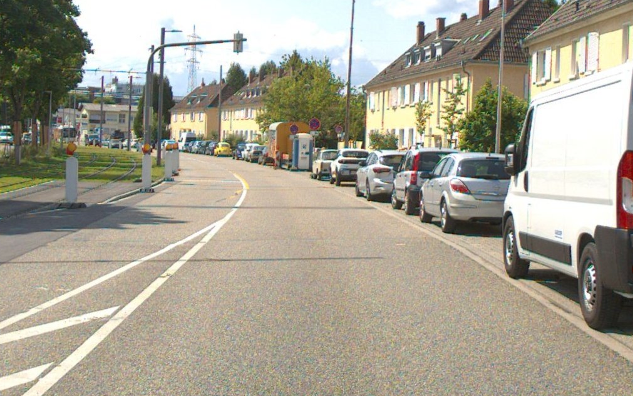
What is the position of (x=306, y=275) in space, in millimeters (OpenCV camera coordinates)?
(-118, 850, 11743)

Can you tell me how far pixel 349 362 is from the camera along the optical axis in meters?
7.16

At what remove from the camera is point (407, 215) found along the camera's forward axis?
22604 mm

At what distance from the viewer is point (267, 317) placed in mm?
8970

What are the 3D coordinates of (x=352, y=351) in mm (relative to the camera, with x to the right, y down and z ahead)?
(267, 1081, 7564)

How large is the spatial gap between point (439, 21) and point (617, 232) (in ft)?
227

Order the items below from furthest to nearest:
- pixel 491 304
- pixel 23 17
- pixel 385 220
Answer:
pixel 23 17, pixel 385 220, pixel 491 304

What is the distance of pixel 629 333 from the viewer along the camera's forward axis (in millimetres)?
8422

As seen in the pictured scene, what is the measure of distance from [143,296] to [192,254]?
3871 mm

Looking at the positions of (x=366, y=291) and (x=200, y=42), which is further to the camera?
(x=200, y=42)

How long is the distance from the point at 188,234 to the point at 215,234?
466mm

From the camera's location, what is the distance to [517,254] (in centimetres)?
1217

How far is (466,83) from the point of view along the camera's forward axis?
5744cm

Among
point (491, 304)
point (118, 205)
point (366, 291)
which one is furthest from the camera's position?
point (118, 205)

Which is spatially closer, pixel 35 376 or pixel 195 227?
pixel 35 376

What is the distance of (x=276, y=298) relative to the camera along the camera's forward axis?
10.0 meters

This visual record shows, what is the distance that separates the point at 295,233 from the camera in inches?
694

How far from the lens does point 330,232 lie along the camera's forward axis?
1792 centimetres

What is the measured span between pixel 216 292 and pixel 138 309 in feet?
4.07

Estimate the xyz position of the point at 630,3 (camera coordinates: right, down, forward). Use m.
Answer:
(10.44, -6.14, 33.26)

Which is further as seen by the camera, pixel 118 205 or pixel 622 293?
pixel 118 205

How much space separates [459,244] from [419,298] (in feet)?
19.3

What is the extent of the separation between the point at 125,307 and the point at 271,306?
1.35 m
